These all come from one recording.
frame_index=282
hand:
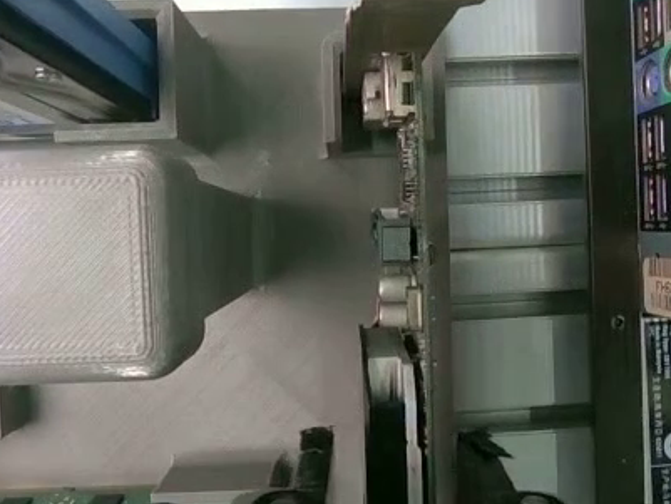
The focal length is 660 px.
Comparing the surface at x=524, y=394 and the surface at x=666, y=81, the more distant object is the surface at x=524, y=394.
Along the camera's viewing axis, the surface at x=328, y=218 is 22 centimeters out.
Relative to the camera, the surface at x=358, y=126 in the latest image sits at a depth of 20 centimeters.
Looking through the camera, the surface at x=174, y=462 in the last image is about 22 centimeters away.
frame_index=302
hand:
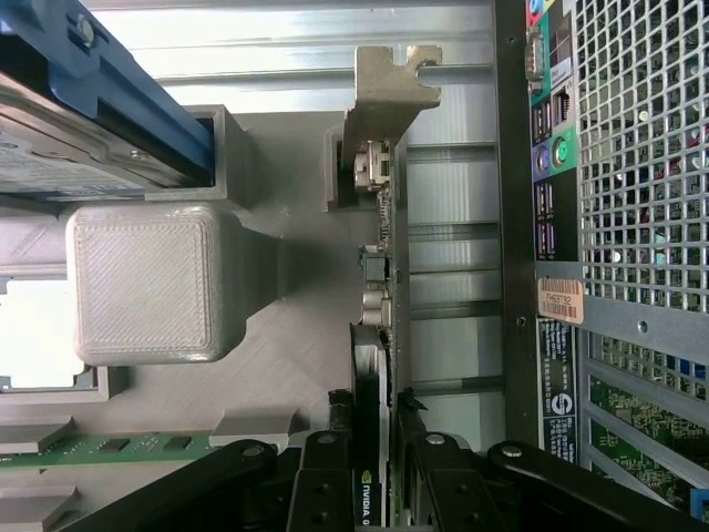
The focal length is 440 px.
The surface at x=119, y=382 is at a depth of 21 centimeters.
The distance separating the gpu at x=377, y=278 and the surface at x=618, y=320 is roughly 8 centimeters.
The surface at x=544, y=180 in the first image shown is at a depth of 22 centimeters.
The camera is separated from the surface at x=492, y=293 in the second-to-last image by 22 centimeters.
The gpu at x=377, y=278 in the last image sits 15 centimeters from the camera.
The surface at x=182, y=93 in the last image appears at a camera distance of 22 centimeters.
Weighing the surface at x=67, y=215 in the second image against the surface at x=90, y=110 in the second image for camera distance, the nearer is the surface at x=90, y=110 in the second image.
